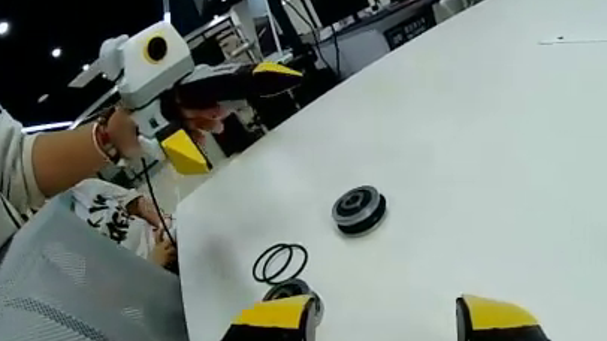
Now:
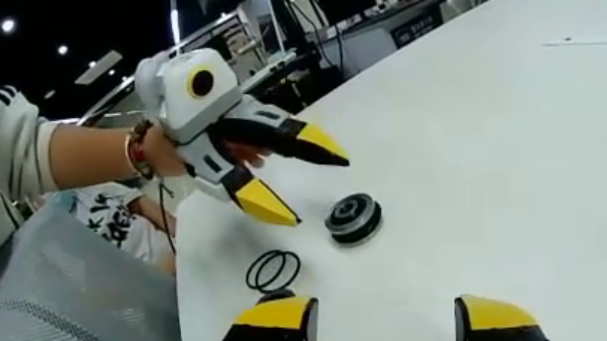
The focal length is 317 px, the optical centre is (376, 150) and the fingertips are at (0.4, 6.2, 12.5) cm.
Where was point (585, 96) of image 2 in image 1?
[578, 92]
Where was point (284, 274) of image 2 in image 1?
[291, 266]
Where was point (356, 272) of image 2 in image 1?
[360, 265]
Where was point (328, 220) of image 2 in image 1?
[334, 211]
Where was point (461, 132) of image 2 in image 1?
[459, 127]
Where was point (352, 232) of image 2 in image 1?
[357, 223]
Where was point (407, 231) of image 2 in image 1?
[408, 226]
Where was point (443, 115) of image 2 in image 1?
[441, 112]
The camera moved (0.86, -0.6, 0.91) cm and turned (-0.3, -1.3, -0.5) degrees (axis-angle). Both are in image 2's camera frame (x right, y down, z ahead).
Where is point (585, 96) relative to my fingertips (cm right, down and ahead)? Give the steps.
In image 1: (578, 92)
Lens distortion: too large to triangulate
Estimated depth: about 25.4 cm
Right of the camera: about 20.0 cm
Down from the camera: about -5.2 cm
Offset = (right, down, depth) - fingertips = (20.0, -5.2, 25.4) - (0.4, 6.2, 12.5) = (19.6, -11.4, 12.9) cm
Is that point where the fingertips would close? no
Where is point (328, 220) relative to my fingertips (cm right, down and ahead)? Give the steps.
In image 1: (334, 211)
Lens distortion: small
With the camera's turn undone = (334, 211) rotated by (0.3, 1.3, 0.5) degrees = (341, 209)
Parallax in x = 341 - 328 = 13 px
Pixels from centre = 341 - 376 = -35 px
Depth = (focal length * move right - pixels from centre * move ahead) / parallax = (317 * 0.86 - (-35) * 0.91) / 13 = (272.62 - (-31.85)) / 13 = 304.47 / 13 = 23.4 cm
Right of the camera: about -3.7 cm
Down from the camera: about 5.3 cm
Offset = (right, down, depth) - fingertips = (-3.7, 5.3, 23.4) - (0.4, 6.2, 12.5) = (-4.1, -0.9, 10.9) cm
Is that point where the fingertips would close? no
